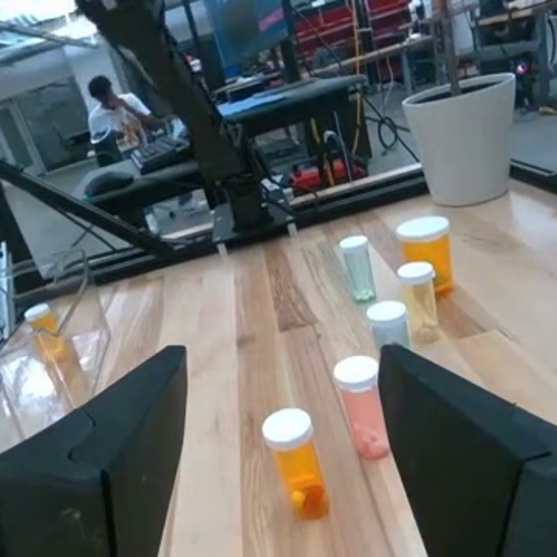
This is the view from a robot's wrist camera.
Question: If the photo were cut vertically halfway between the small cap near (384, 316) and the white cap near (287, 426), would the small cap near (384, 316) be on the right or left piece?
[A] right [B] left
Answer: [A] right

Question: Turning the image 90 degrees clockwise, in which half would the small cap near (384, 316) land, top or bottom?
[A] bottom [B] top
Answer: [A] bottom

Question: In a y-up frame laid over the photo, is the y component of the offset vector from the white cap near (287, 426) toward the small cap near (384, 316) negative or positive?
[A] positive [B] negative
Answer: [A] positive

